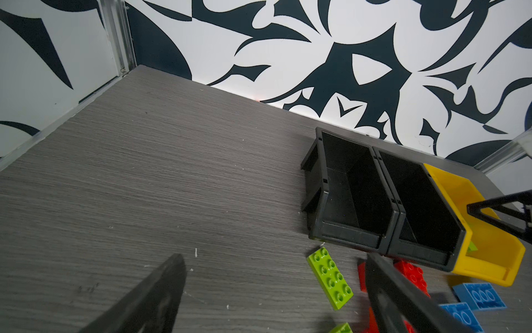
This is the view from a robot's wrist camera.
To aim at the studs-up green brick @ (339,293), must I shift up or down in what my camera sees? down
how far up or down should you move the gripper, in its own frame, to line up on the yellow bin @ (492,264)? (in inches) down: 8.0
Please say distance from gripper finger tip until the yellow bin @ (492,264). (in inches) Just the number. 17.7
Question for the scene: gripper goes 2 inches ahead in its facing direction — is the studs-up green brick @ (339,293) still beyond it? yes
